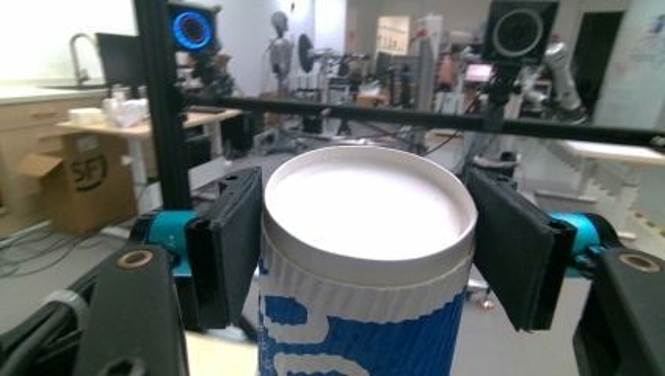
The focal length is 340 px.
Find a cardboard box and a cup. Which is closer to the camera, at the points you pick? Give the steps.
Cardboard box: pixel (71, 188), depth ≈ 199.8 cm
Cup: pixel (361, 312), depth ≈ 7.0 cm
Depths: 7.0 < 199.8
Answer: cup
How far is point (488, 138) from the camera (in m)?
2.747
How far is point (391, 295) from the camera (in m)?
0.069
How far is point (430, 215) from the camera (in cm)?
9.0
